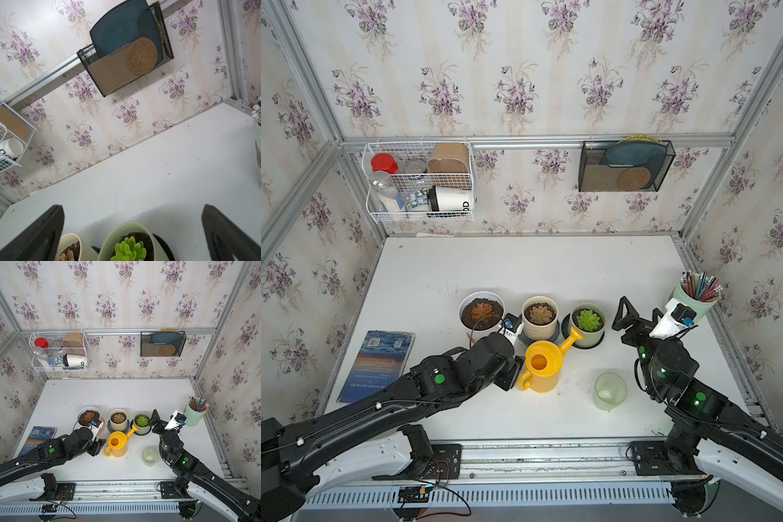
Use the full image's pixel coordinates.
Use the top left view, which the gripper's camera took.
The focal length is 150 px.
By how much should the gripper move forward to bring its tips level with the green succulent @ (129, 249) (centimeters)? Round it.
About 7 centimeters.
